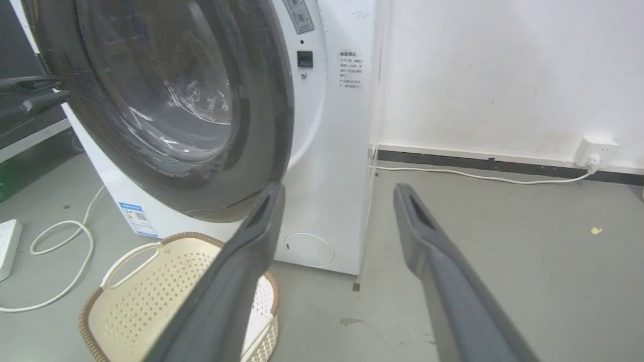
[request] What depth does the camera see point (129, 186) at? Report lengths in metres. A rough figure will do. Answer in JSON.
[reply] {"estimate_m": 0.63}
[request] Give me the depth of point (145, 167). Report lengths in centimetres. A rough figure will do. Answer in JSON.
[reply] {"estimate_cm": 52}
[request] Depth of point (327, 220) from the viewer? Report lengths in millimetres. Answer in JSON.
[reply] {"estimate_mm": 534}
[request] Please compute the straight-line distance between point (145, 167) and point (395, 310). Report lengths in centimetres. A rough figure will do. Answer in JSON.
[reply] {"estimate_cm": 57}
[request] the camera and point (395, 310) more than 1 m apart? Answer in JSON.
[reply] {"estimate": false}
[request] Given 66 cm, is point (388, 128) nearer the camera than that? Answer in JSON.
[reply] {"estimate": false}
